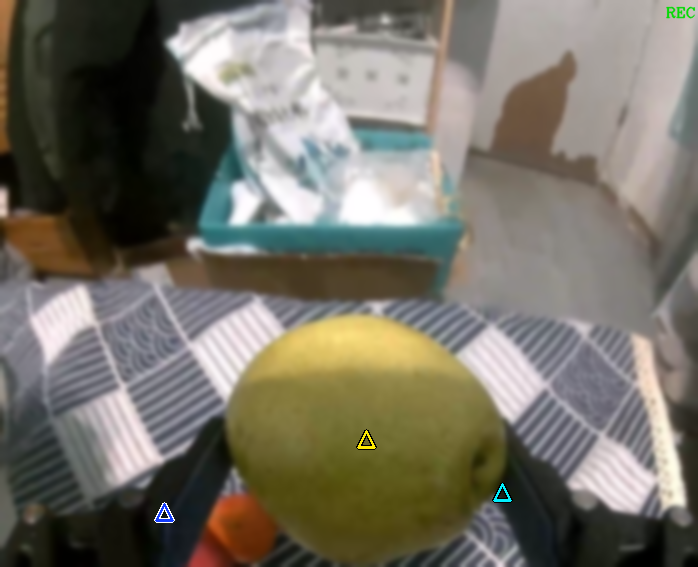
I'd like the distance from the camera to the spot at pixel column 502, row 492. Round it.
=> Approx. 9 cm.
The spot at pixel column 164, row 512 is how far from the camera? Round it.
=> Approx. 6 cm.
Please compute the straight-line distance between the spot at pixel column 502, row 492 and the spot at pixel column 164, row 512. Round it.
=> Approx. 9 cm.
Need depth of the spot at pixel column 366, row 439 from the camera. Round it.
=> Approx. 8 cm.
